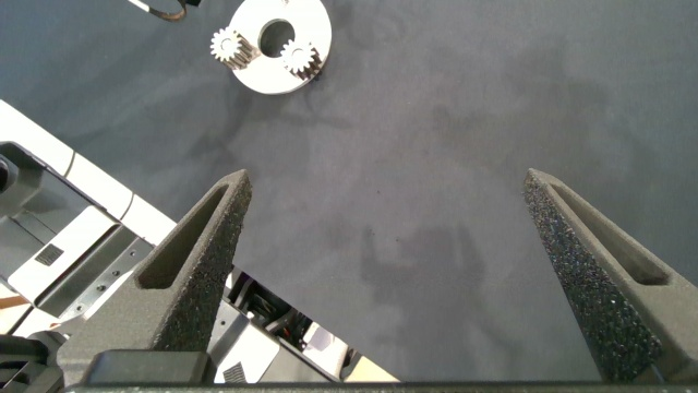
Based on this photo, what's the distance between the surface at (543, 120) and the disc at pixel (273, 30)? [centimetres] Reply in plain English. I'd say 33.4 centimetres.
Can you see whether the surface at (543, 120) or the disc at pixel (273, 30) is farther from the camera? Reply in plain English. The disc at pixel (273, 30) is the more distant one.
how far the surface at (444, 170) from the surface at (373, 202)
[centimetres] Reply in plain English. About 8.6 centimetres apart.
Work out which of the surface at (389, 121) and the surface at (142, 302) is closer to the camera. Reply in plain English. The surface at (142, 302) sits closer.
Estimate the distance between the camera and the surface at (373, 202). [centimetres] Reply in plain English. About 40.4 centimetres from the camera.
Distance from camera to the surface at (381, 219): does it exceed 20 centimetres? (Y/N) Y
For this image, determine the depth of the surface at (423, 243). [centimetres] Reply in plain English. Depth: 39.0 centimetres.
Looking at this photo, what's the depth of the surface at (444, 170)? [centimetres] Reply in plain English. Depth: 38.9 centimetres.
